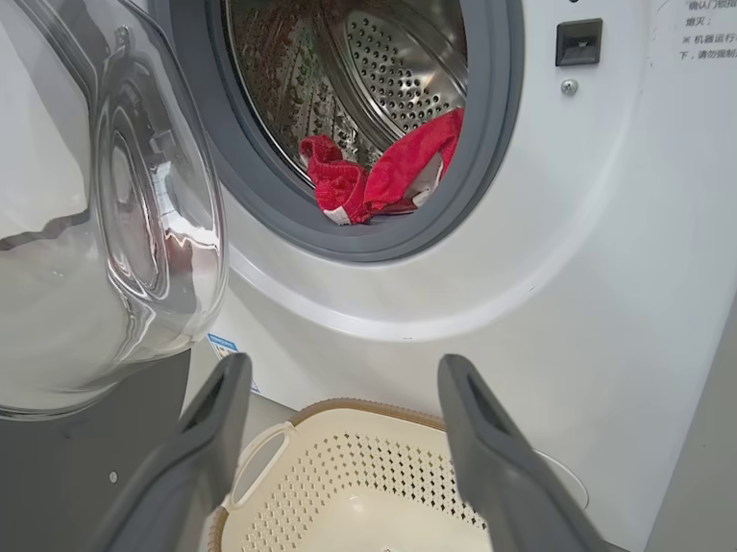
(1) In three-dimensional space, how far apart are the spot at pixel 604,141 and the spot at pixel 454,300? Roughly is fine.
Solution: From the spot at pixel 604,141 to the spot at pixel 454,300 it is 172 mm.
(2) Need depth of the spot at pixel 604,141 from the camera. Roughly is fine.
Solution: The photo places the spot at pixel 604,141 at a depth of 278 mm.
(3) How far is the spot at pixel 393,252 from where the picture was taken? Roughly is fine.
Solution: Seen from the camera, the spot at pixel 393,252 lies at a depth of 416 mm.
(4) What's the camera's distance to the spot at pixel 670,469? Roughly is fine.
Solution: The spot at pixel 670,469 lies at roughly 369 mm from the camera.
